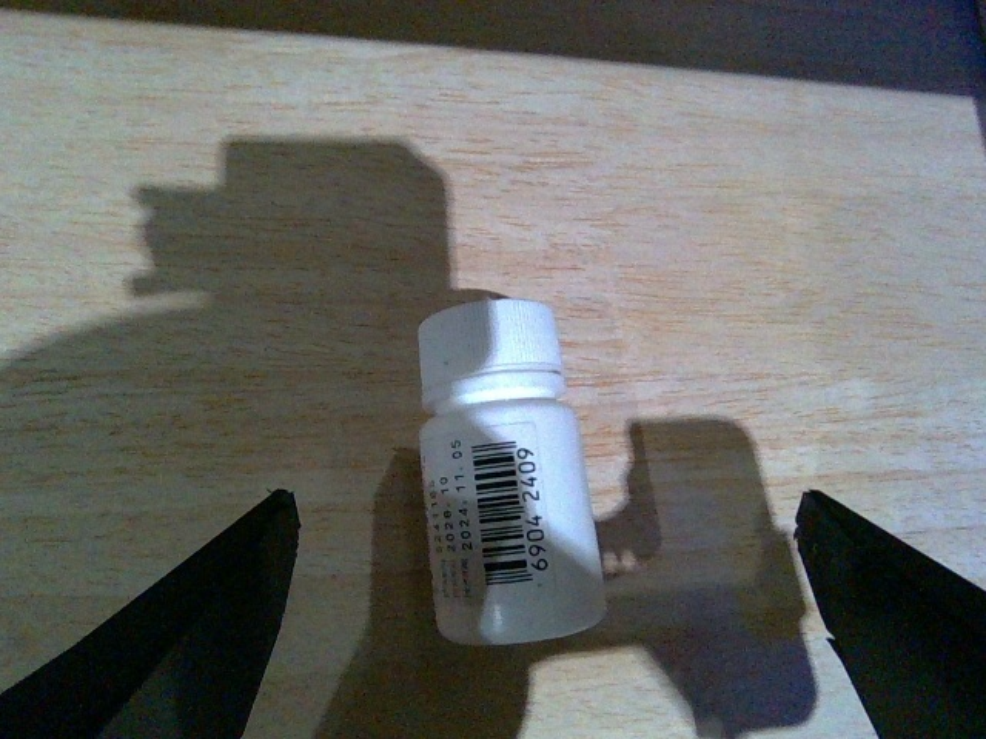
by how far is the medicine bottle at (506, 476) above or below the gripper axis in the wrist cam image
Roughly 8 millimetres up.
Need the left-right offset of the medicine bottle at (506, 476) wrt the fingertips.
Maybe 6 millimetres to the left.
